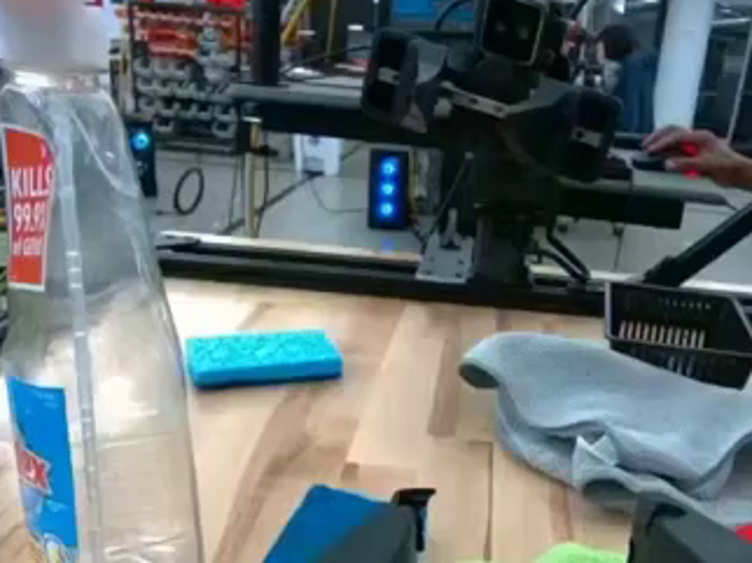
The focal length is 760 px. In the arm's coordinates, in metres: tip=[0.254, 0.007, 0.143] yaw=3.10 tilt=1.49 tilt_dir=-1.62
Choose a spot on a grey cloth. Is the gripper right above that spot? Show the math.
Grey cloth: at (629, 431)
Where the gripper would land: below the picture
Offset right in the picture ≈ 0.098 m
Offset up in the picture ≈ 0.310 m
Picture right, in the arm's axes = (cos(yaw), sin(yaw)) = (cos(3.10), sin(3.10)) = (-0.999, 0.042)
Picture up, in the arm's axes = (-sin(yaw), cos(yaw)) = (-0.042, -0.999)
Move = offset right * picture right + offset up * picture up = 0.098 * (-0.999, 0.042) + 0.310 * (-0.042, -0.999) = (-0.111, -0.306) m
New position = tip + move = (0.254, 0.007) + (-0.111, -0.306) = (0.143, -0.299) m
Length of the move = sqrt((-0.111)^2 + (-0.306)^2) = 0.326 m
Lined up (within 0.02 m)? 0.326 >= 0.02, so no
